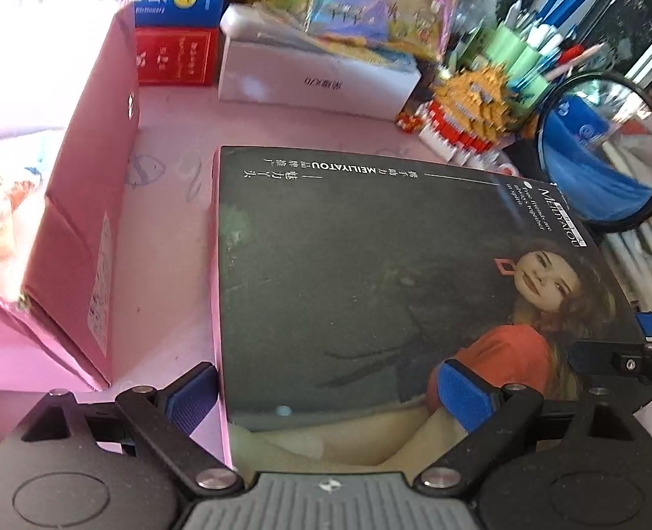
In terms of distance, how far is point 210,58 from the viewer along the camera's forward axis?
281 millimetres

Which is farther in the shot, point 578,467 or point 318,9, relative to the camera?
point 318,9

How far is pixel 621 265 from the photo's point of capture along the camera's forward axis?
33.5cm

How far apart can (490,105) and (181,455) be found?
36.7cm

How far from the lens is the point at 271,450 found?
0.123 meters

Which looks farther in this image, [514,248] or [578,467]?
[514,248]

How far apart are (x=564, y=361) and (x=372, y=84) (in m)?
0.271

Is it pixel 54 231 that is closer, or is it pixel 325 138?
pixel 54 231

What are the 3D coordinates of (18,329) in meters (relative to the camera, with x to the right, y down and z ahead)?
(-0.094, 0.019, 0.088)

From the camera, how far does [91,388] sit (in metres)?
0.158

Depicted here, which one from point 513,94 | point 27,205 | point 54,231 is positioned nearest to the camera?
point 54,231

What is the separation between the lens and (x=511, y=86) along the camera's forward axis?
39.5 centimetres

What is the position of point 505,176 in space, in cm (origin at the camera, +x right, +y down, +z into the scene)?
(13.8, -6.9, 26.7)

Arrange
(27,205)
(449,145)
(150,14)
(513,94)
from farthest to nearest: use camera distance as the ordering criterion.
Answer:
(513,94) → (449,145) → (150,14) → (27,205)

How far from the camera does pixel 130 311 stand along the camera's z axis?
193mm

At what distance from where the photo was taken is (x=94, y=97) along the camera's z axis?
0.445 ft

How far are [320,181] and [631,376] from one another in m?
0.199

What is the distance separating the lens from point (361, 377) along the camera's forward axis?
0.145m

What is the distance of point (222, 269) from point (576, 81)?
412mm

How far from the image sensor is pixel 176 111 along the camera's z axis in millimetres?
280

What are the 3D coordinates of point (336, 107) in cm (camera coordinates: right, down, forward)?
(0.9, -14.6, 33.2)

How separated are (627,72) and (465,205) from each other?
45.8 centimetres

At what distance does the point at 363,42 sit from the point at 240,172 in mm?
192
